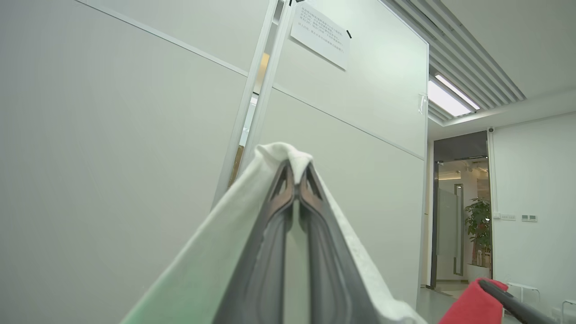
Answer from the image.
Q: What's the spatial distance between point 49,38 and point 188,88?
Options: 35.8 centimetres | 52.5 centimetres | 77.1 centimetres
A: 35.8 centimetres
Q: Camera-to-point 249,128 range?
Options: 226.5 centimetres | 42.7 centimetres | 74.5 centimetres | 129.9 centimetres
A: 74.5 centimetres
Q: From the camera, how far is point 436,164?
Options: 368.7 centimetres | 605.1 centimetres | 224.6 centimetres
A: 368.7 centimetres
Q: Please determine how far apart point 64,59 and point 95,212 are.
Options: 13.9 centimetres | 40.8 centimetres | 23.8 centimetres
A: 40.8 centimetres
Q: What is the direct line distance between point 420,103 and point 436,164?
Options: 85.9 centimetres | 162.4 centimetres | 45.4 centimetres | 307.0 centimetres
A: 307.0 centimetres
Q: Do you think point 49,38 or point 420,103 is closer to the camera?
Options: point 420,103 | point 49,38
A: point 49,38
